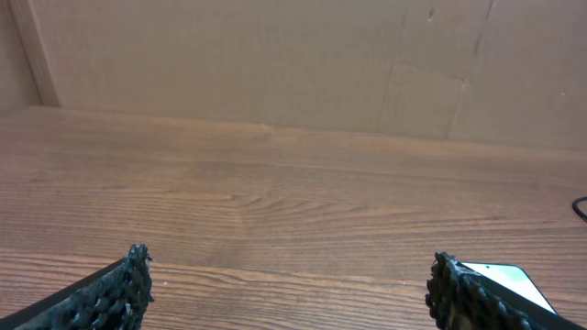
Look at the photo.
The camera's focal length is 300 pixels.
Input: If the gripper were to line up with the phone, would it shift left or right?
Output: right
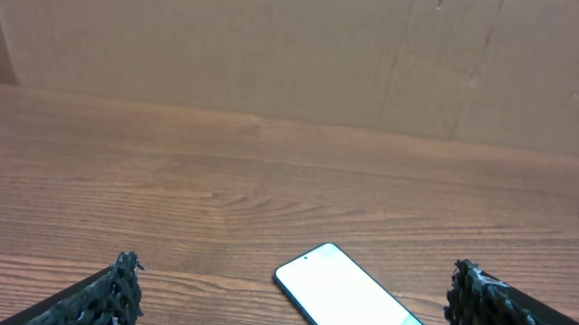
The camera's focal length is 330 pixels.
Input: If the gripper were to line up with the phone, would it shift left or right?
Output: right
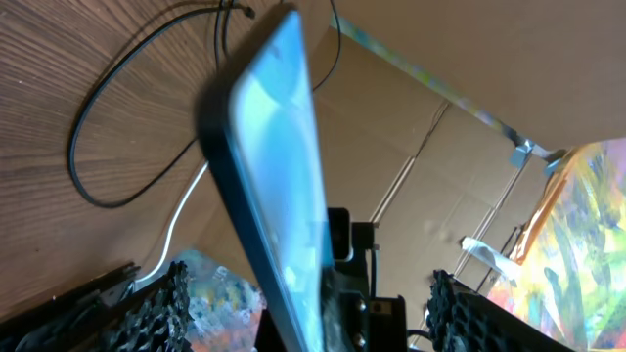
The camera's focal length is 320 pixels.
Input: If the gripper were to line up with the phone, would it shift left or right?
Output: left
